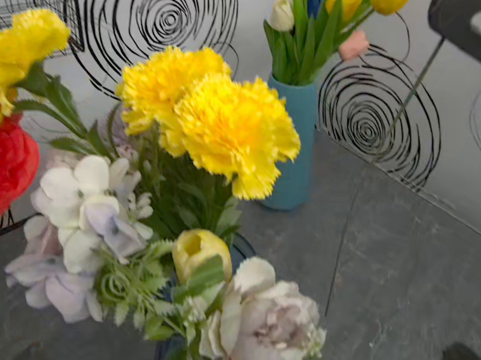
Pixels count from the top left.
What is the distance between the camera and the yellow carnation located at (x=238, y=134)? 20.2 cm
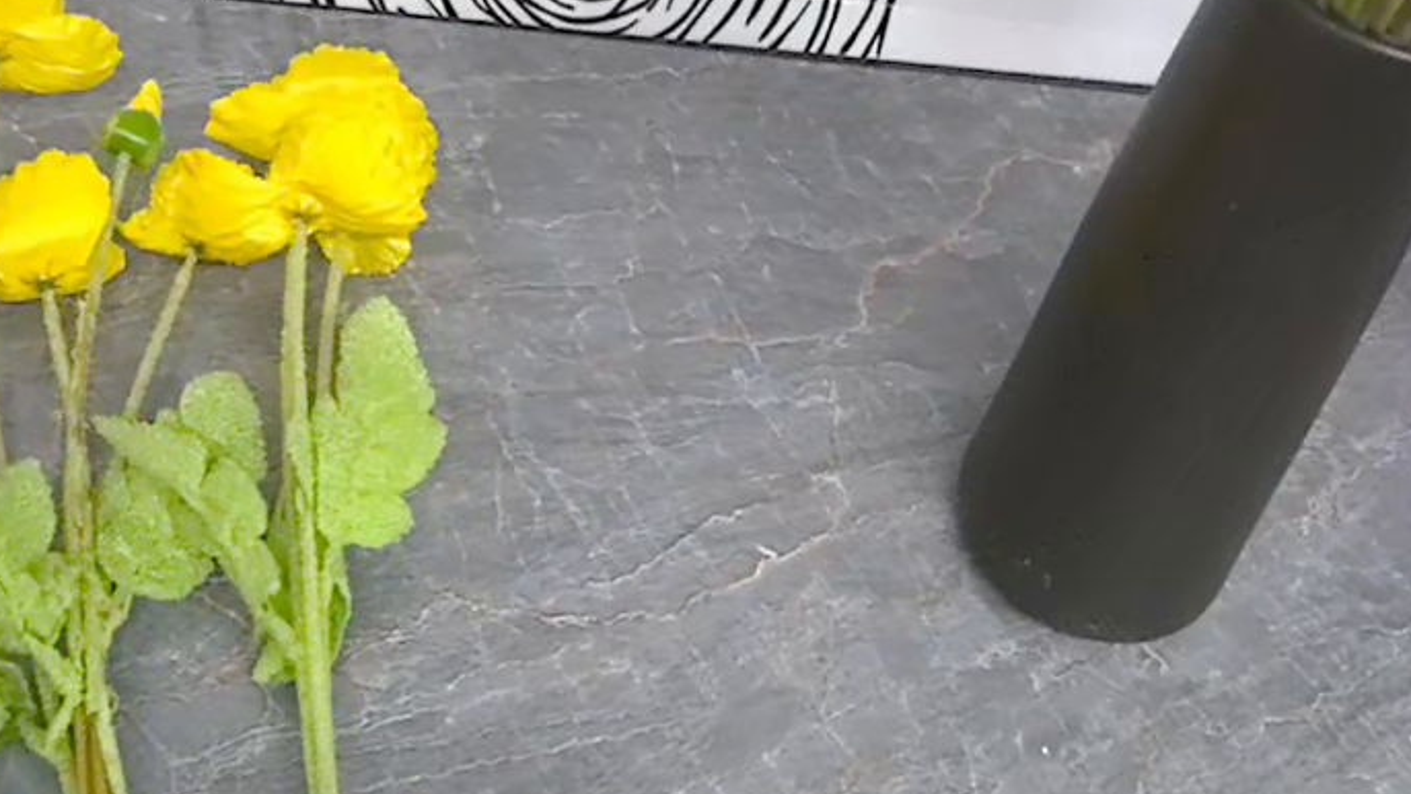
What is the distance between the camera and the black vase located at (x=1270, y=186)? 34.4 cm
